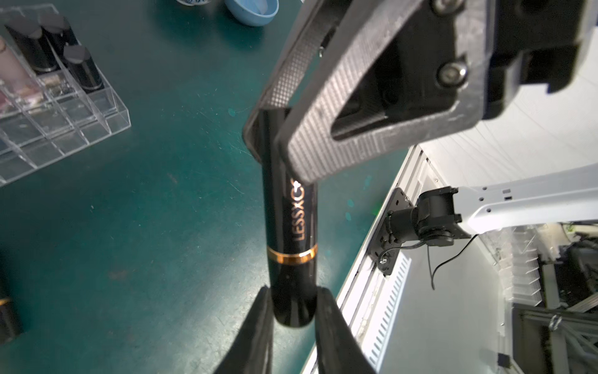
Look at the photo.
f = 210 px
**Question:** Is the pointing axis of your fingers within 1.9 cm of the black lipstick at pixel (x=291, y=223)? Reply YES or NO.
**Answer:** NO

